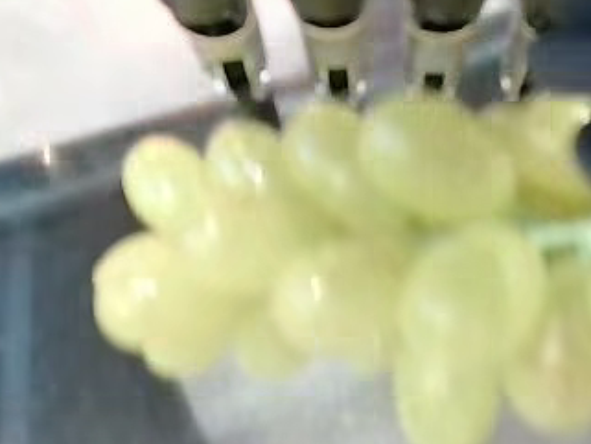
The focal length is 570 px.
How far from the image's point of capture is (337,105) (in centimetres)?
12.8

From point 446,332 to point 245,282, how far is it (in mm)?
49

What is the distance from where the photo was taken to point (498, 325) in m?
0.11

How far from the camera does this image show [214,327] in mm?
142

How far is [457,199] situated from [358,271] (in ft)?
0.08

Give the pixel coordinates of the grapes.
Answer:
(393, 269)

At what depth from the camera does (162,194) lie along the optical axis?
139mm

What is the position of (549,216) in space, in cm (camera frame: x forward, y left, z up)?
(12.2, -5.8, 0.2)

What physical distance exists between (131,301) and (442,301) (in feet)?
0.24

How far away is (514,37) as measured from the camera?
0.384ft

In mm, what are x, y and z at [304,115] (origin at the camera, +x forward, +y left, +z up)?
(126, -3, 23)

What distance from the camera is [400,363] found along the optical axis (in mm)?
119

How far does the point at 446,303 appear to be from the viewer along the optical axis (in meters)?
0.11

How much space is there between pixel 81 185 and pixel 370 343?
15.5 cm

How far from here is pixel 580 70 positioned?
0.06 metres
